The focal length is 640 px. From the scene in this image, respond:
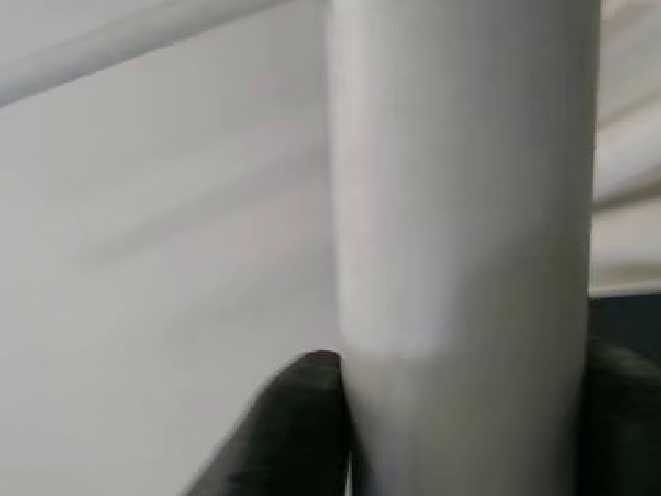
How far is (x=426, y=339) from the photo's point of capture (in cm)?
7.3

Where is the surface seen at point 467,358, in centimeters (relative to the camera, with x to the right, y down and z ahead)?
(1.6, 1.3, 7.2)

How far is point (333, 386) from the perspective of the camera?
3.34 inches

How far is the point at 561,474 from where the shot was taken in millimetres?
77

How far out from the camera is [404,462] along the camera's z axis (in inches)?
3.02

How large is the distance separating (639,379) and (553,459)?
0.048ft

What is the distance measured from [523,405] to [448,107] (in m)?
0.035

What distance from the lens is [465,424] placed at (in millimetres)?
73

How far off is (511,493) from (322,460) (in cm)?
2.3

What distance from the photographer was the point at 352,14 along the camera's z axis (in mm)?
73

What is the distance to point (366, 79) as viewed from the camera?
73mm

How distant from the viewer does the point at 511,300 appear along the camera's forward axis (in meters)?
0.071

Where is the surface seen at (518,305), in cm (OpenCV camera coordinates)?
(2.1, 0.7, 7.1)

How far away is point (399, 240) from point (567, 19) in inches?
1.18

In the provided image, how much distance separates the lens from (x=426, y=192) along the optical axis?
0.232ft

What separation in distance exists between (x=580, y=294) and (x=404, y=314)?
2.2 centimetres

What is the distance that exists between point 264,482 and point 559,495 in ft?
0.123

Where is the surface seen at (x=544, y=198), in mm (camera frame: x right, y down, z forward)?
(24, -6, 70)
